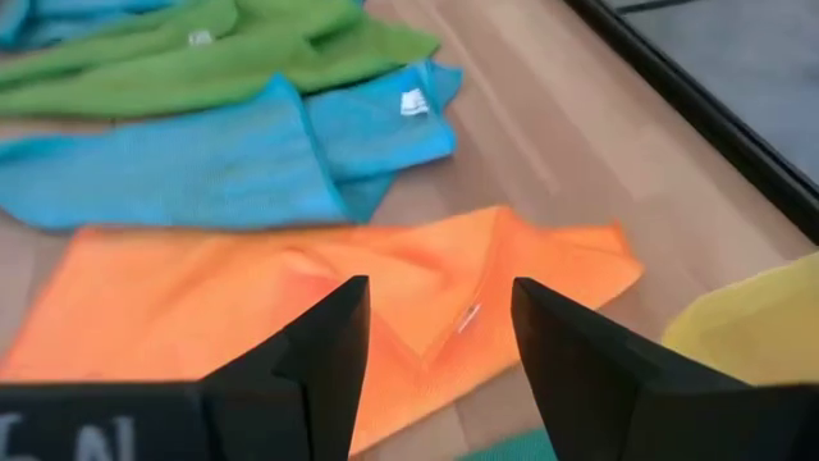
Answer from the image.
In image terms, the vertical direction the big blue towel located at x=277, y=160 must move to reach the green towel located at x=192, y=56 is up.
Which way the big blue towel located at x=277, y=160 moves to reach the white tag located at x=413, y=103, left or right in the image: right.
Compared with the green towel located at x=192, y=56, the white tag located at x=413, y=103 sits to the right in the photo.
